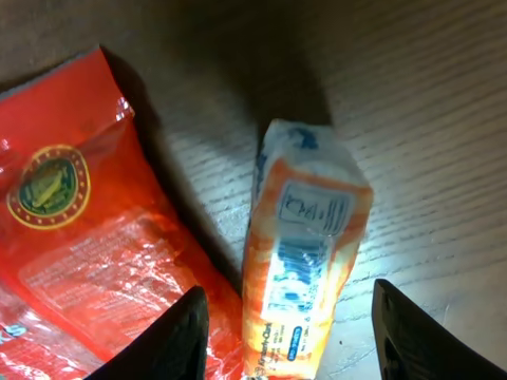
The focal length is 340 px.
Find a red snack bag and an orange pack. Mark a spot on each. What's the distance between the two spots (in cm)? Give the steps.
Red snack bag: at (53, 232), depth ≈ 11.2 cm
Orange pack: at (301, 243), depth ≈ 8.9 cm
Difference in the image plane ≈ 8.0 cm
Depth difference = 11.2 - 8.9 = 2.3 cm
Total distance = √(difference in the image plane² + depth difference²) = √(8.0² + 2.3²) = 8.3 cm
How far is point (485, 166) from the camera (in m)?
0.140
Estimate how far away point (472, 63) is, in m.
0.123
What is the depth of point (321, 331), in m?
0.104
